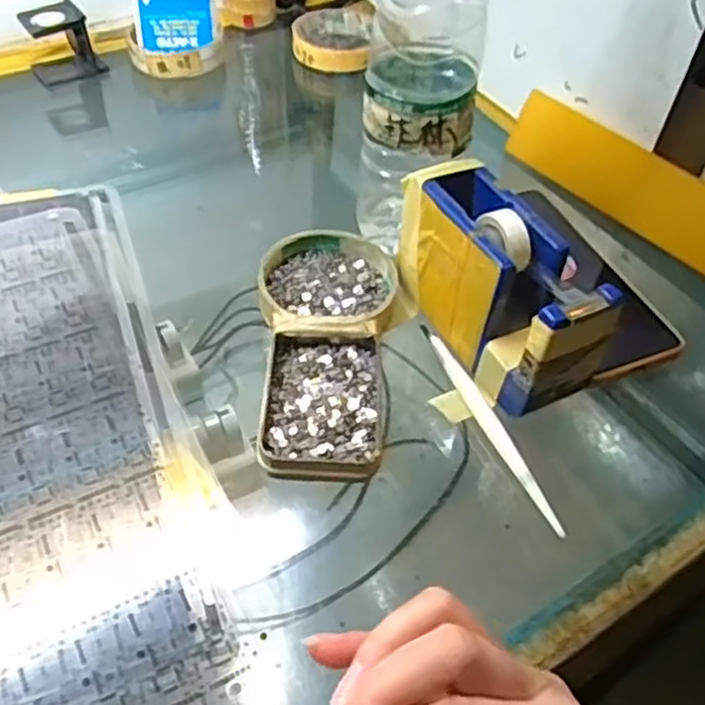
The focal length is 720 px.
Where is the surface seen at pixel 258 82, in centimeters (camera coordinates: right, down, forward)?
(-9.8, -28.2, 75.2)

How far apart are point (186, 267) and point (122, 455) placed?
0.39 meters

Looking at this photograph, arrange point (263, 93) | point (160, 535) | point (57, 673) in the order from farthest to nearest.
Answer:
point (263, 93), point (160, 535), point (57, 673)

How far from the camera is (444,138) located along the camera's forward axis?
1.354ft

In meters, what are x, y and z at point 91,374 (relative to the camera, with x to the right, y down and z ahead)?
(-0.140, 0.012, 0.388)

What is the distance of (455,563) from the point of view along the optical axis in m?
0.52

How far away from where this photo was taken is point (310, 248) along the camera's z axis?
0.46m

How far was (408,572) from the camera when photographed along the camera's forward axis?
51.6cm

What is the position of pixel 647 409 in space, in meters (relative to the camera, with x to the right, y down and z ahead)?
(0.255, 0.049, 0.621)

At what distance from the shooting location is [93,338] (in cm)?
40.6

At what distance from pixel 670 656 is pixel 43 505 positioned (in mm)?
1006

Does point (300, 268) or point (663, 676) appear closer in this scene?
point (300, 268)

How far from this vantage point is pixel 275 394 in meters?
0.38

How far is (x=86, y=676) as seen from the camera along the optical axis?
0.28 m

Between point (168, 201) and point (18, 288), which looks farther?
point (168, 201)

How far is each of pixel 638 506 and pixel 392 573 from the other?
0.673 ft

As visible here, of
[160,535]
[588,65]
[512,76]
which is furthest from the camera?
[512,76]

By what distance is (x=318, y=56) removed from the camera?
645 millimetres

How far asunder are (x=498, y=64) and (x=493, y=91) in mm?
23

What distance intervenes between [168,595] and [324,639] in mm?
93

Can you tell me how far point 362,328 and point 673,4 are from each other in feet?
0.93

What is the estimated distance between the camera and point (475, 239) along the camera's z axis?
1.211ft
